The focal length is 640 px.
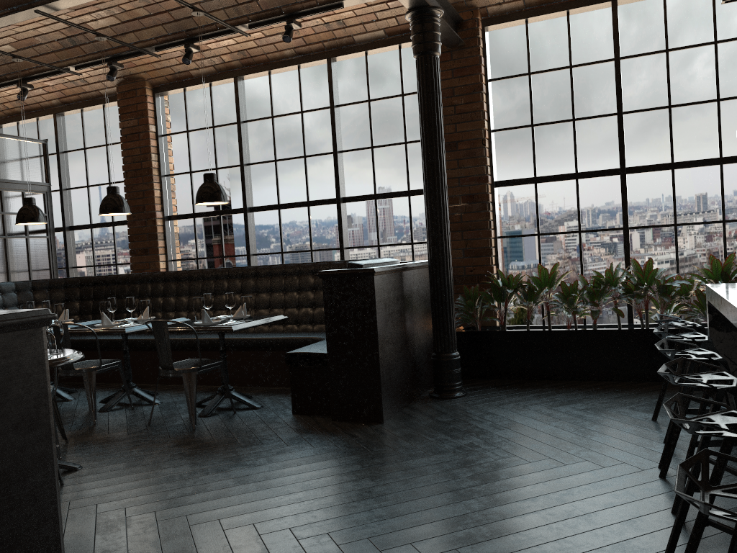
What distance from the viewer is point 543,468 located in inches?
140

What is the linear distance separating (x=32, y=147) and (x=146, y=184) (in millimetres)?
1855

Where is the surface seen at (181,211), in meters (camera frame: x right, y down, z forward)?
(-2.35, -0.82, 8.01)

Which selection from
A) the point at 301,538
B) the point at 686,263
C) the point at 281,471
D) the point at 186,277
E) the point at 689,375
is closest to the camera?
the point at 689,375

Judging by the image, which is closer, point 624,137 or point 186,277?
point 624,137

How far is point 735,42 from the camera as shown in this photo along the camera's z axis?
5.58 m

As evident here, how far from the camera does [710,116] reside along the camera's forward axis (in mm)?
5684

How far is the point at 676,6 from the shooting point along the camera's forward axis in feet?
18.8

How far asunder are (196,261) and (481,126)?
3.88 metres

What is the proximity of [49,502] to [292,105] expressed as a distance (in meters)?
5.89

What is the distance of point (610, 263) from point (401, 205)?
2.27 m

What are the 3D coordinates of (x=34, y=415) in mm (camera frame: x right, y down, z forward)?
(-1070, 444, 2047)

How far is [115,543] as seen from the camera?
9.70 ft

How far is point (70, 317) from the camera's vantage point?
7.84 metres

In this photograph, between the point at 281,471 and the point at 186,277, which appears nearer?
the point at 281,471

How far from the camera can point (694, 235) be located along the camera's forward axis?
5.79 metres

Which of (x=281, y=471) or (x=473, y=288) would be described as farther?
(x=473, y=288)

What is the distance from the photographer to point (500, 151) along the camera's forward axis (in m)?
6.42

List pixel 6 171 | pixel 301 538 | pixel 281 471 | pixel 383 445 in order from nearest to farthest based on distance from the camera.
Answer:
1. pixel 301 538
2. pixel 281 471
3. pixel 383 445
4. pixel 6 171

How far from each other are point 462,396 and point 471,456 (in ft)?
5.07

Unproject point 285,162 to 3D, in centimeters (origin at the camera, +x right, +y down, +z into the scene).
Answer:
(-96, -132, 740)

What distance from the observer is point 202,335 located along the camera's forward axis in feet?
22.3

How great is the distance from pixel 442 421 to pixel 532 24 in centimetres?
399
